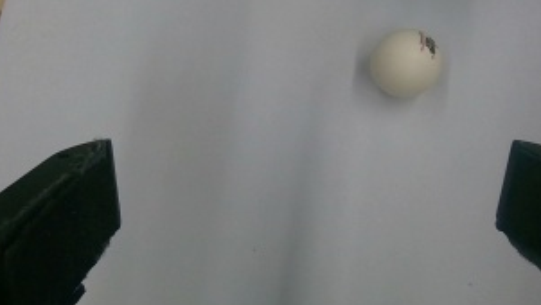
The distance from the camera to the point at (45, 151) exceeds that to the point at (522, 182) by 0.224 meters.
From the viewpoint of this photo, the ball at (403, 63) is 0.215 meters away.
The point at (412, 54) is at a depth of 0.213 meters.
